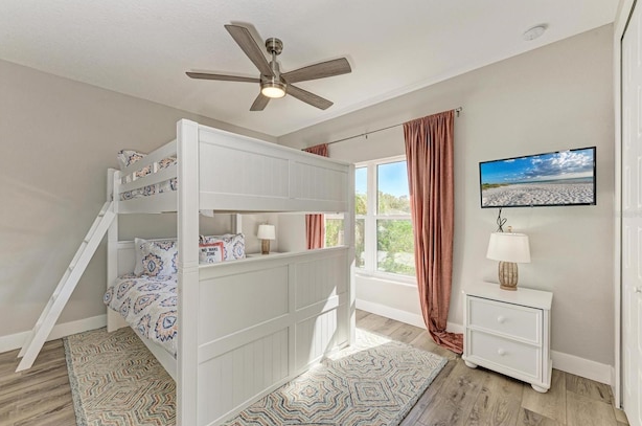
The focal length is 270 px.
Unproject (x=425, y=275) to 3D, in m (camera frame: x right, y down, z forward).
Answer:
(1.10, 0.67, 2.89)

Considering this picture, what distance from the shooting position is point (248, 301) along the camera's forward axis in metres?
1.79

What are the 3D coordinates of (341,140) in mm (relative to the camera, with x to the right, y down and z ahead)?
(284, -1021, 3849)

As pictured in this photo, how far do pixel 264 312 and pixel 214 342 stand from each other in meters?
0.38

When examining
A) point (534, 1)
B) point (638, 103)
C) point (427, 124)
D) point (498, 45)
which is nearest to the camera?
point (638, 103)

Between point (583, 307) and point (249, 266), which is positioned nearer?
point (249, 266)

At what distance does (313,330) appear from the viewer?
89.8 inches

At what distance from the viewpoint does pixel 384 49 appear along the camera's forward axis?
2.41 m

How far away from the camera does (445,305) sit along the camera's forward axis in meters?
2.79

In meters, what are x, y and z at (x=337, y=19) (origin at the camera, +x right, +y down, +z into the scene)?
(0.12, -1.45, 2.03)

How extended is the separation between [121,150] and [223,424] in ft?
10.1

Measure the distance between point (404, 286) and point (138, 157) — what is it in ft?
10.8

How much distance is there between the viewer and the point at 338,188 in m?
2.58

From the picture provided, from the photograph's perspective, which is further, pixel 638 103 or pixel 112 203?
pixel 112 203

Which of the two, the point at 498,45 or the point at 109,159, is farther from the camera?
the point at 109,159

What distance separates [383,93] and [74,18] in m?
2.88

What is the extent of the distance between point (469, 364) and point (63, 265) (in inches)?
160

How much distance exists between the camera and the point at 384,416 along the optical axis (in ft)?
5.65

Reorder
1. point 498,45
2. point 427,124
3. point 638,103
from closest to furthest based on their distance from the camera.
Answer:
point 638,103
point 498,45
point 427,124

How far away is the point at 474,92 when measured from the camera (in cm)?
269

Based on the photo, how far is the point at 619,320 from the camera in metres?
1.89

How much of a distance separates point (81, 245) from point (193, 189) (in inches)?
89.9

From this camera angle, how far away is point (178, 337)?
146 centimetres
